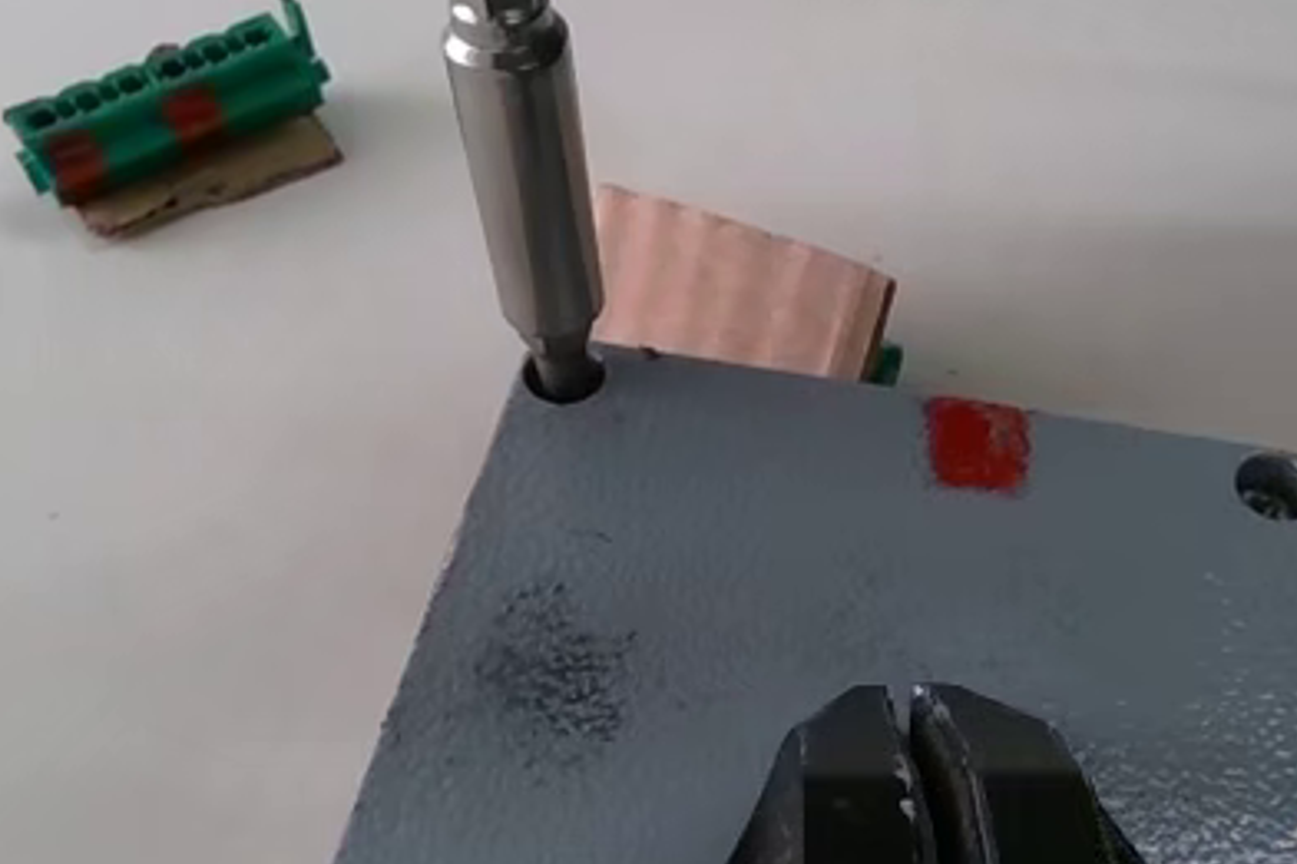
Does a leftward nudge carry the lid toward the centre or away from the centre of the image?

toward the centre

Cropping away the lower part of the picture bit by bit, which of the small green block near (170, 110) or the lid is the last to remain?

the small green block

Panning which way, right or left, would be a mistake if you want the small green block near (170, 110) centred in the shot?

right

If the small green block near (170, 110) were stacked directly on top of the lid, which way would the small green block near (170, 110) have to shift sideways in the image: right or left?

right

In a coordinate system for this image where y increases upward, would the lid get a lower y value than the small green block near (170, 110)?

yes

